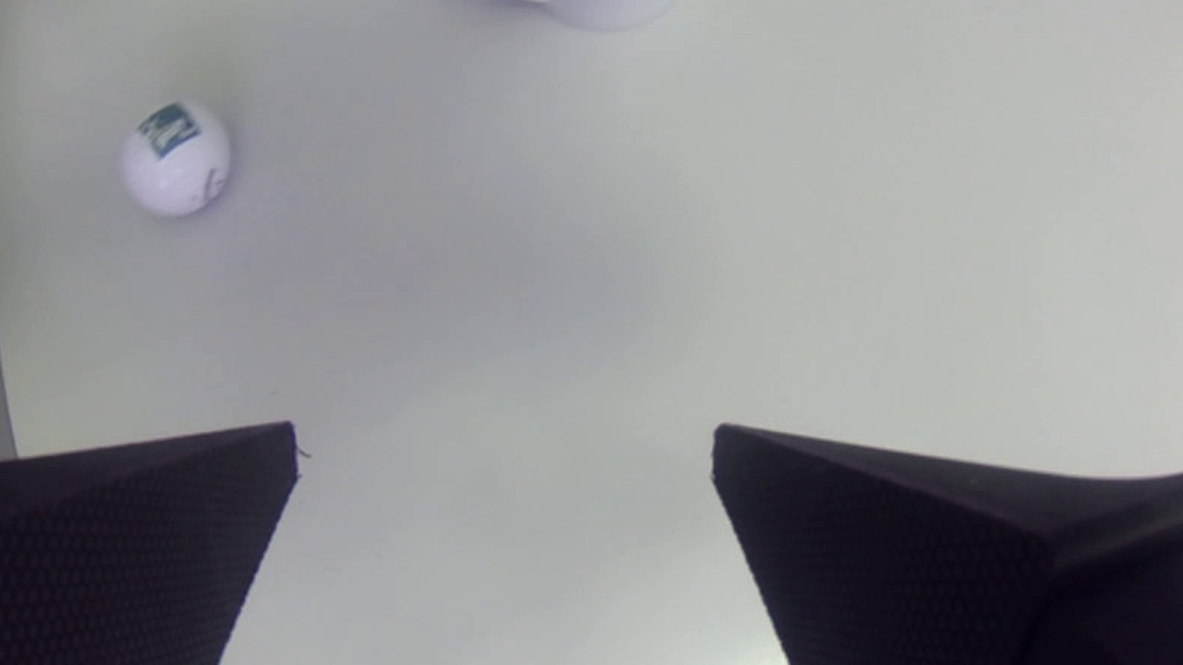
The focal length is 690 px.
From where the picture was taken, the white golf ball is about 218 mm away.
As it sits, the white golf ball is 42 mm tall.
